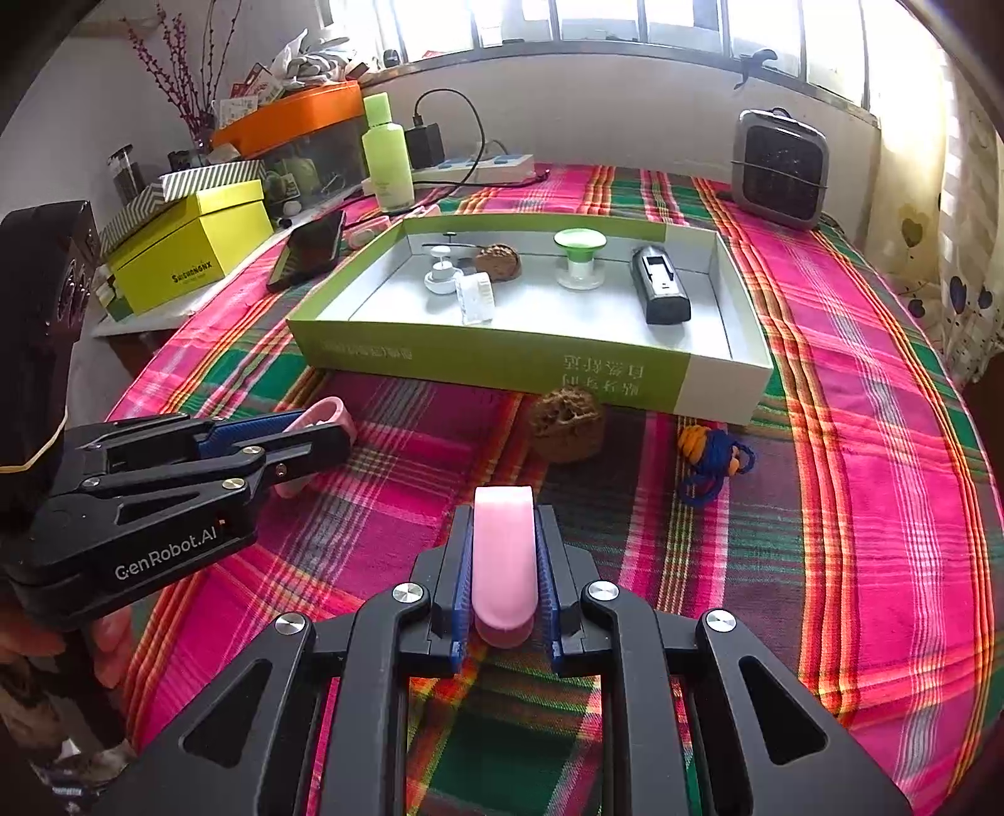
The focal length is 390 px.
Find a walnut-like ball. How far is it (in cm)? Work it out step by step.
Pixel: (566, 417)
Edge pixels: (566, 386), (566, 462)
Apparent span = 462 - 386 = 76 px
Real span: about 2.8 cm
Distance = focal length * real span / apparent span = 390 * 2.8 / 76 = 14.4 cm
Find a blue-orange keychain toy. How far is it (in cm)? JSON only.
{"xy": [713, 451], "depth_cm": 12.8}
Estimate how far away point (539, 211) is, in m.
0.333
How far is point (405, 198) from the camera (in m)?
0.398
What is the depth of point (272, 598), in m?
0.125
